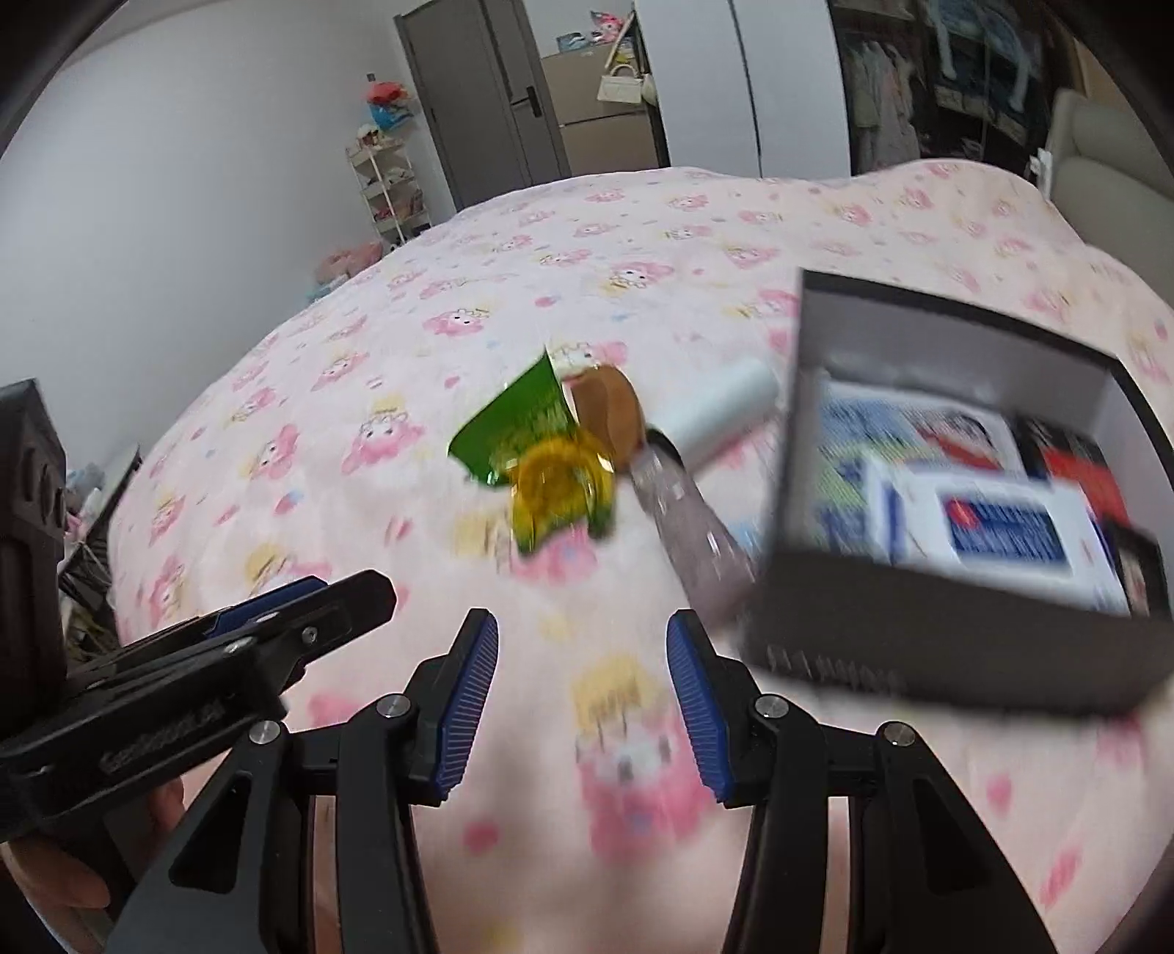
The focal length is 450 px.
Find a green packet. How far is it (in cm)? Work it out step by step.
Pixel: (532, 412)
Opposite edges: (471, 473), (561, 390)
Span in the image = √((561 - 471)² + (473 - 390)²) = 122 px
Real span ≈ 9.0 cm
Depth = focal length · real span / span in the image = 450 · 9.0 / 122 = 33.2 cm
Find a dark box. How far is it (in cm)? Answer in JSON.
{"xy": [829, 617], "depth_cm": 14.6}
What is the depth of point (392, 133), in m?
1.84
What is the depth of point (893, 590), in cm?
12.1
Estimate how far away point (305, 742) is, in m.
0.07
